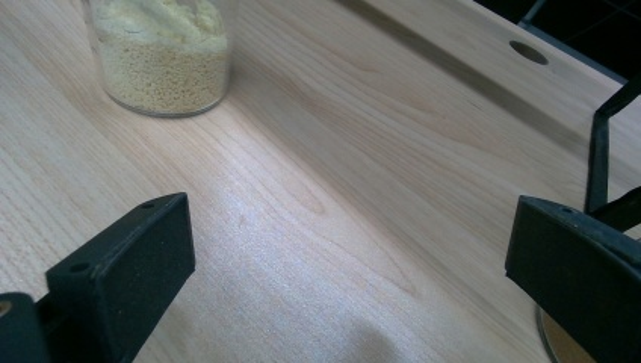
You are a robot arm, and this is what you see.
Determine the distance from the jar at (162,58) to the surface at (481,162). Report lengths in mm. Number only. 181
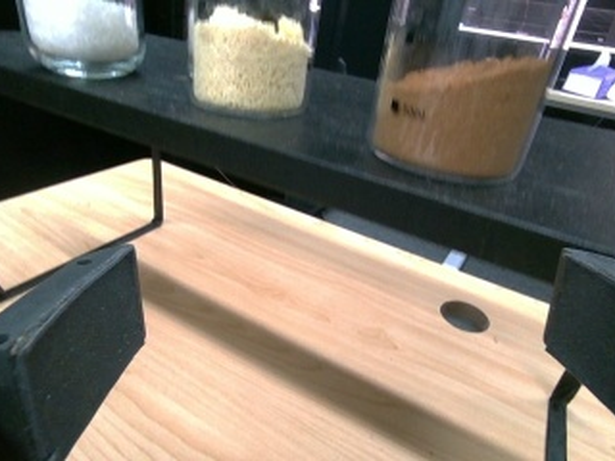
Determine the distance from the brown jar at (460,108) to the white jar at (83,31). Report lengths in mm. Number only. 183
